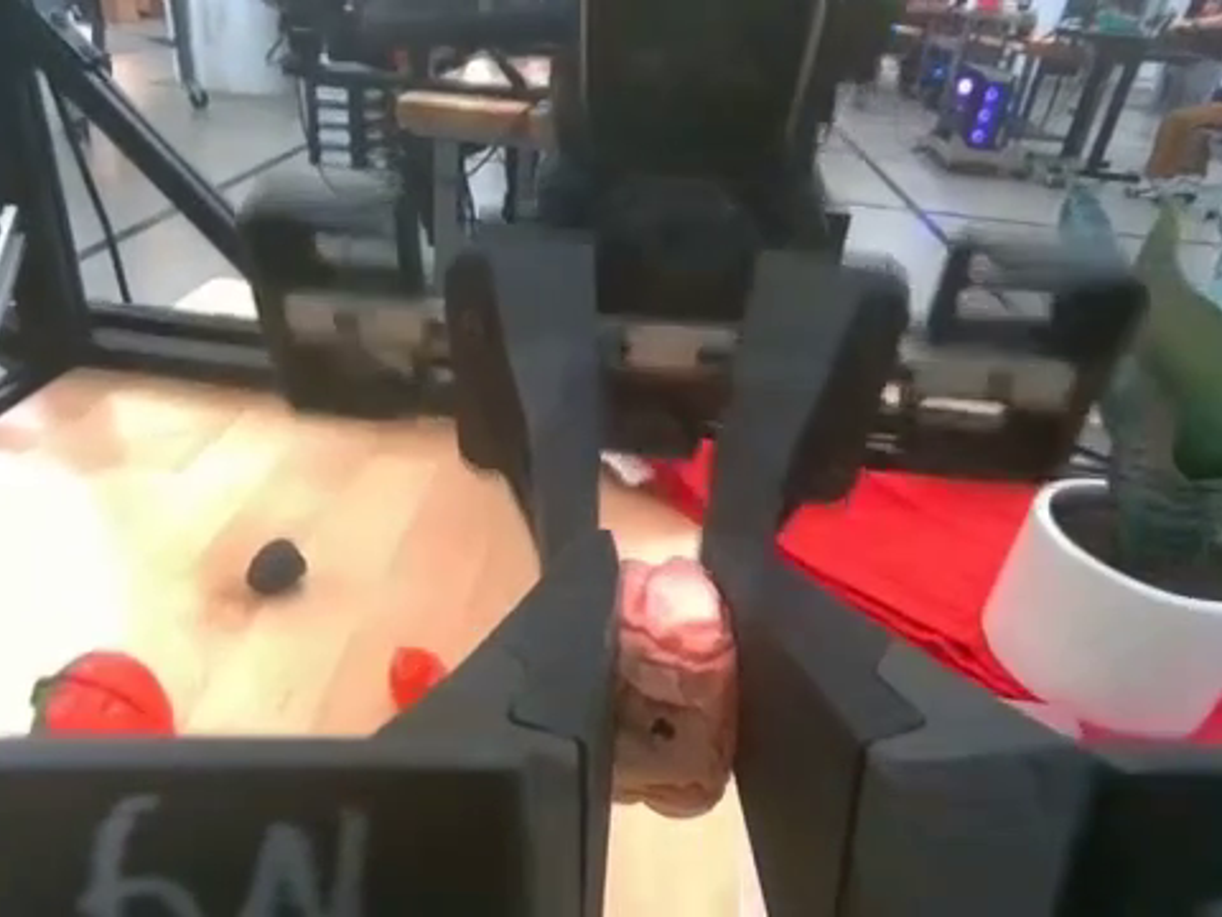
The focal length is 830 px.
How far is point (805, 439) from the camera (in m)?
0.150
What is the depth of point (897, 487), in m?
0.510
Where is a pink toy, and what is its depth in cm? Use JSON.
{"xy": [678, 673], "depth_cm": 9.0}
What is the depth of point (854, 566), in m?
0.441
